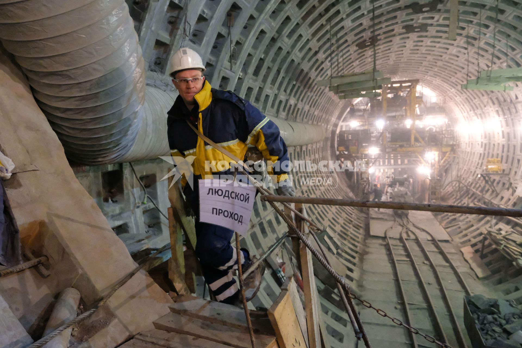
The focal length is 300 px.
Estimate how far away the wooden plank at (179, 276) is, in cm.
260.7
